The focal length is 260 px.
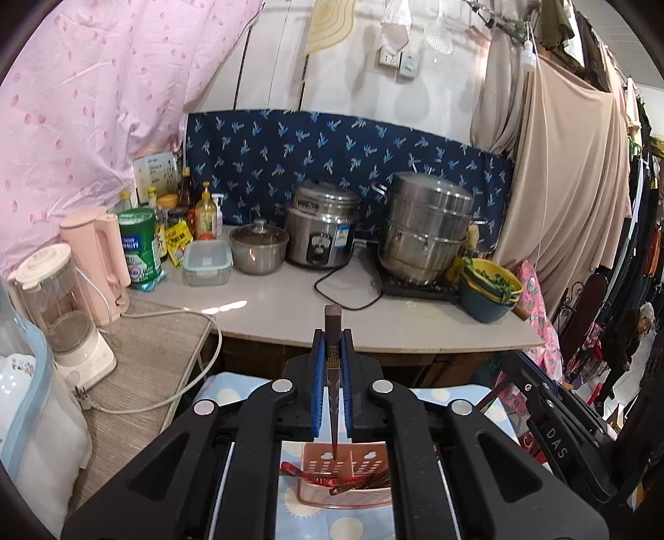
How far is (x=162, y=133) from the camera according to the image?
0.69 m

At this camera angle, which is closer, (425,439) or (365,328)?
(425,439)

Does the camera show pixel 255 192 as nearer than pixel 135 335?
No

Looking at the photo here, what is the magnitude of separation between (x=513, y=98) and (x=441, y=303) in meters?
1.00

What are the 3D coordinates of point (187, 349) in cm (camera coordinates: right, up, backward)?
(-28.7, -15.9, -42.9)

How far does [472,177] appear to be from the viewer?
95.7 centimetres

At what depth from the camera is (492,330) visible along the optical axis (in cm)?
70.3

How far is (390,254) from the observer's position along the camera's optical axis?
0.79 m

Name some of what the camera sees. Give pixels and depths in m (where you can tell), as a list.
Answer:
- counter (289,308): 0.662 m
- dark brown chopstick (332,374): 0.116 m
- pink utensil basket (346,494)
- blender (66,315)
- pink kettle (97,266)
- rice cooker (321,223): 0.765 m

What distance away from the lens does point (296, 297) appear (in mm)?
704

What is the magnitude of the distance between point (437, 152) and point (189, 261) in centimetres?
100.3

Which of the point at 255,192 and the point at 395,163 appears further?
the point at 255,192

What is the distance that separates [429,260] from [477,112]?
0.86 m

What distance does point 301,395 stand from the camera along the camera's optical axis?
7.7 centimetres

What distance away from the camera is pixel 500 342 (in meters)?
0.65

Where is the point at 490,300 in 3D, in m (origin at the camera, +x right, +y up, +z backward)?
(0.486, -0.095, -0.674)

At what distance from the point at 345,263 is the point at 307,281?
17.3cm

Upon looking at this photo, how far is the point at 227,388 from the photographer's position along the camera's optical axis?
1.464 feet
